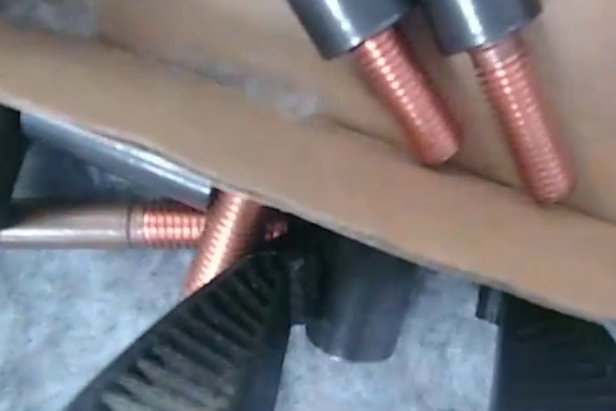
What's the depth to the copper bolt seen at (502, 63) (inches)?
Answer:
4.1
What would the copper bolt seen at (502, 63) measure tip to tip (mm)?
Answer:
31
